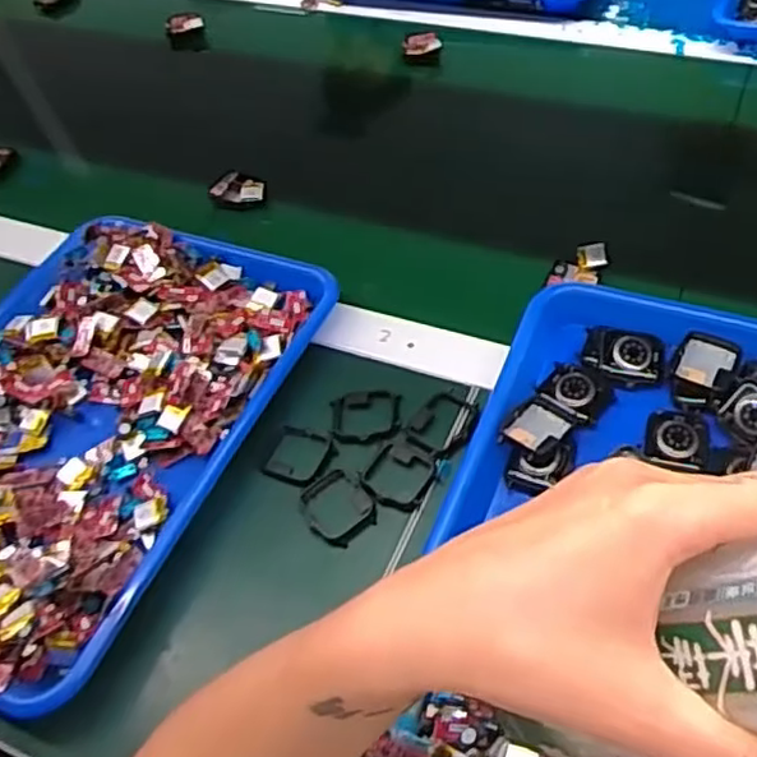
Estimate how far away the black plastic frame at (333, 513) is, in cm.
49.9
